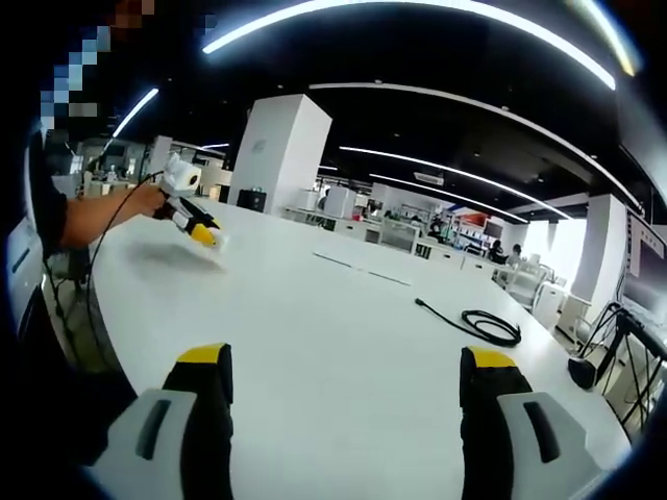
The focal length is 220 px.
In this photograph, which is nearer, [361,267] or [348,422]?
[348,422]

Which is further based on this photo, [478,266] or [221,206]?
[478,266]

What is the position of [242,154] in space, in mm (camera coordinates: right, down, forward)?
(-1741, -1683, 3164)

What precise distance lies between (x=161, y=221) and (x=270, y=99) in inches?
136.69

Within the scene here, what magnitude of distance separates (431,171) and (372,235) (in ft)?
11.458

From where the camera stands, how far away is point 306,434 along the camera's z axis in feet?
0.387

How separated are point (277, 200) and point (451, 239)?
4.360 meters

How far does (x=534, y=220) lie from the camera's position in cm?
473.2

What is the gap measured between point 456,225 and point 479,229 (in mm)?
692

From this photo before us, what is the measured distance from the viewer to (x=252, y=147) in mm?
3080

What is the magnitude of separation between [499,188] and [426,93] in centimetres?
390.5

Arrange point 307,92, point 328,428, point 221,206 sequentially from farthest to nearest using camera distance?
point 307,92 > point 221,206 > point 328,428

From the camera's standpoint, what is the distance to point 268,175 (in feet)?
9.907

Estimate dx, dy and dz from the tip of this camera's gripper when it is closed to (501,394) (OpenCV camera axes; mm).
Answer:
(48, -2, -73)

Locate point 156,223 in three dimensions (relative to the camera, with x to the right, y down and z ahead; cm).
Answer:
(-63.6, -10.4, 53.6)

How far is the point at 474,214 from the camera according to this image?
513.2cm

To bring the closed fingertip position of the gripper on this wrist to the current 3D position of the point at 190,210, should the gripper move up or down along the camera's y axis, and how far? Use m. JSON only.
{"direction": "up", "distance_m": 0.143}

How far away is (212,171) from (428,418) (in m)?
7.265

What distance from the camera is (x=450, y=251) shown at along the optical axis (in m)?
2.344

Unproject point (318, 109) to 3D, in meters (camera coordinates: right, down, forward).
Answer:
(-0.465, -2.478, 3.184)

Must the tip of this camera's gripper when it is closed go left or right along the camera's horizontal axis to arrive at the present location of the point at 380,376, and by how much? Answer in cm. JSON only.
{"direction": "right", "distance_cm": 2.6}

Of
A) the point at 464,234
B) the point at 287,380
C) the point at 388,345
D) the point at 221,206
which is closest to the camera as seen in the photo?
the point at 287,380

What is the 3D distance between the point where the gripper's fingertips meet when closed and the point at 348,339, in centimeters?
15.0

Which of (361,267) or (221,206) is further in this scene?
(221,206)

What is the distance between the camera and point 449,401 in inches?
6.78

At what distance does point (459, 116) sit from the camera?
2.481 m

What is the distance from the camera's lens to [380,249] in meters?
1.096
